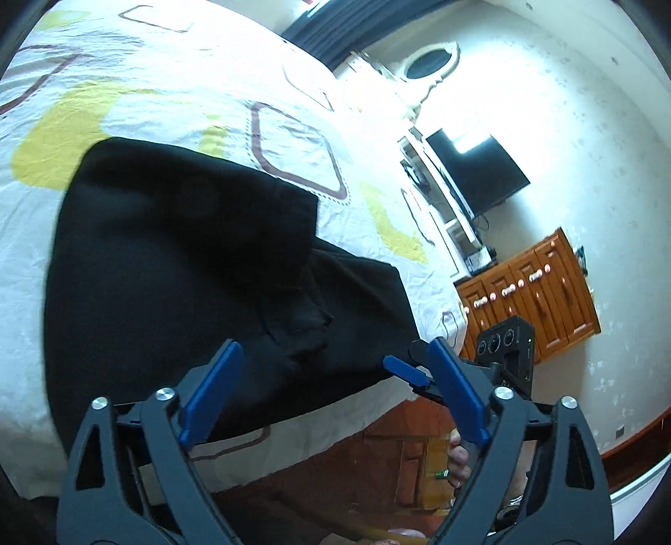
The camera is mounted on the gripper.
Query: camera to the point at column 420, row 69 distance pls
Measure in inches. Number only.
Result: 77.6
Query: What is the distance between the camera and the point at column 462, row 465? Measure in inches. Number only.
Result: 6.7
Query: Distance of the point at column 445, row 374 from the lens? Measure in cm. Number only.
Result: 9.2
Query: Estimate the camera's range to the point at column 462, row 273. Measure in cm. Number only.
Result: 142.3
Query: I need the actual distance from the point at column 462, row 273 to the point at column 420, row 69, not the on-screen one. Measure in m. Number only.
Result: 2.175
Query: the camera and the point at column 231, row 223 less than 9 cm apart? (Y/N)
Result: N
